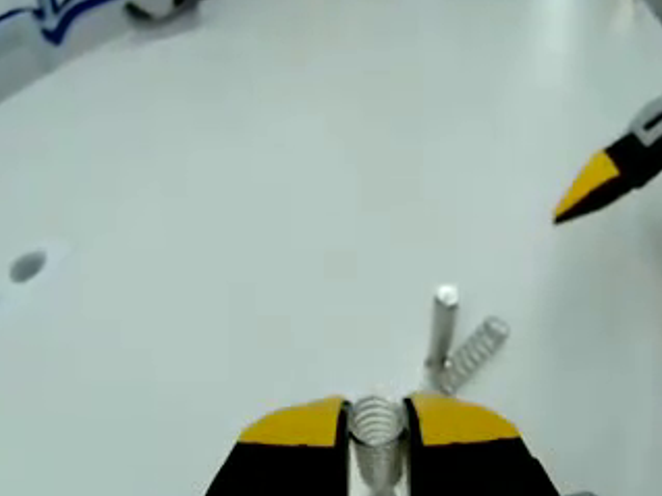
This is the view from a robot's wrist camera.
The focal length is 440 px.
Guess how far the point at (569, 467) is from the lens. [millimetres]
175mm.
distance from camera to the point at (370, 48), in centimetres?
59.4cm.
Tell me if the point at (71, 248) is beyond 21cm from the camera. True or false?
True.
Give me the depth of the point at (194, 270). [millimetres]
303mm.
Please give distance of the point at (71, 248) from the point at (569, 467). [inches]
15.2in.
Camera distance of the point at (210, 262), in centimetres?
30.7cm.
